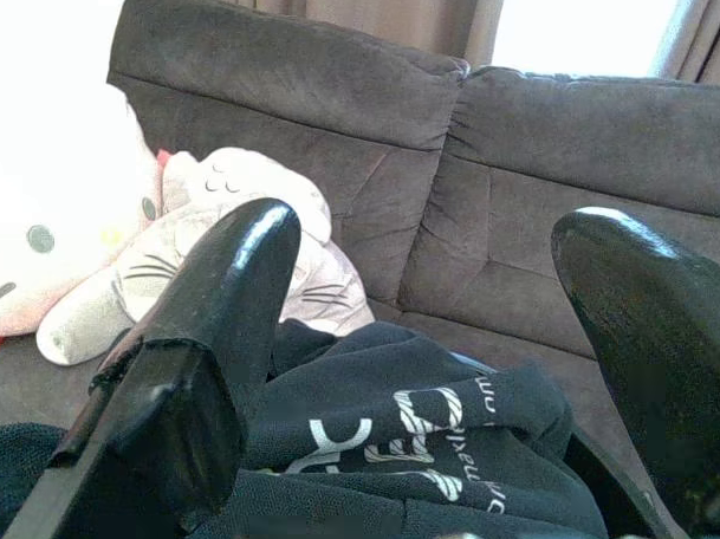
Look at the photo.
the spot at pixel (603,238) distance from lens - 8.6 centimeters.
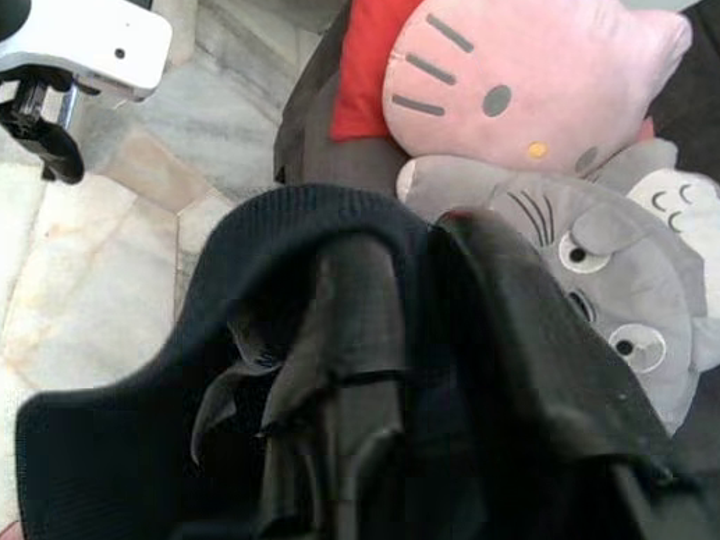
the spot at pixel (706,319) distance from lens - 64.9 centimeters.
